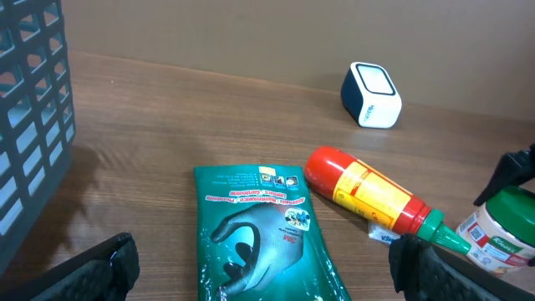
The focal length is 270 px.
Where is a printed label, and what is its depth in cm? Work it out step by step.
Pixel: (366, 193)
Edge pixels: (341, 177), (400, 213)
Apparent size = √((400 − 341)² + (213 − 177)²) = 69 px
Actual size ≈ 7.2 cm
Distance from the camera = focal length × actual size ÷ apparent size = 270 × 7.2 ÷ 69 = 28.2 cm
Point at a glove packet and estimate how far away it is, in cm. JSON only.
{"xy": [264, 262], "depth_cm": 24.3}
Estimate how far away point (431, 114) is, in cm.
66.2
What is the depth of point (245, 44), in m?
0.56
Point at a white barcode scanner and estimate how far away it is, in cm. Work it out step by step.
Pixel: (370, 96)
Edge pixels: (341, 92), (400, 98)
Apparent size = √((400 − 341)² + (98 − 92)²) = 59 px
Actual size ≈ 11.7 cm
Distance from the camera = focal length × actual size ÷ apparent size = 270 × 11.7 ÷ 59 = 53.5 cm
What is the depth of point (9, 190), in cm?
18.9
